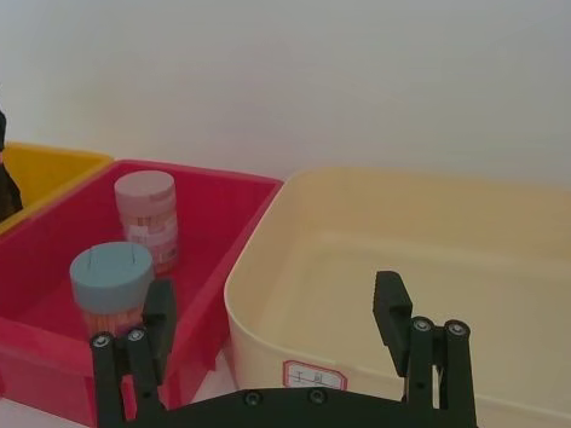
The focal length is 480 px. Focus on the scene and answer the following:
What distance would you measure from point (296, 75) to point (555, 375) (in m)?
0.338

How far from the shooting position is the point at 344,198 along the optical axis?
460 millimetres

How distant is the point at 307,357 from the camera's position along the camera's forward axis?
21.9cm

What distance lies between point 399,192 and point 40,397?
1.089 ft

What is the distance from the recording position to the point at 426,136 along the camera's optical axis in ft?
1.588

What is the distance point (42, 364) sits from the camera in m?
0.246

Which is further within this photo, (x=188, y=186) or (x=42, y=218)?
(x=188, y=186)

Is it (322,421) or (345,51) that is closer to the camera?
(322,421)

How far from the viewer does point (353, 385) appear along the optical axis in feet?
0.710

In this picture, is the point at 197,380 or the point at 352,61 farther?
the point at 352,61

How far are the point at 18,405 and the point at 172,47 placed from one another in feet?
1.212

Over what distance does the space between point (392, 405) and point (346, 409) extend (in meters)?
0.011

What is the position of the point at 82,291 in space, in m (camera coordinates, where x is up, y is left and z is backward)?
(-0.046, 0.119, -0.276)

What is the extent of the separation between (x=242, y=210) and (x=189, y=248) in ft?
0.207

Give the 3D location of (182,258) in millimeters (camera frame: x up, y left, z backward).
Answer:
(-41, 96, -440)

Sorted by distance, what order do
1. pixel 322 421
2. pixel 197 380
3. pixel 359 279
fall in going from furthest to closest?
pixel 359 279, pixel 197 380, pixel 322 421

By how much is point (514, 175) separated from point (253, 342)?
1.184ft

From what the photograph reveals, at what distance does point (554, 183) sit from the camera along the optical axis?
474mm

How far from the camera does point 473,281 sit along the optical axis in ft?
1.412

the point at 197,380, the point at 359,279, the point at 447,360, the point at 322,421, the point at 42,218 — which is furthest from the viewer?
the point at 359,279

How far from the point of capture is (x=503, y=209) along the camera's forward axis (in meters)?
0.438

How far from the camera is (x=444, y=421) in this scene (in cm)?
11.1

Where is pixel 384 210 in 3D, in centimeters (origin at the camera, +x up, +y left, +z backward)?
(0.3, -9.3, -46.0)
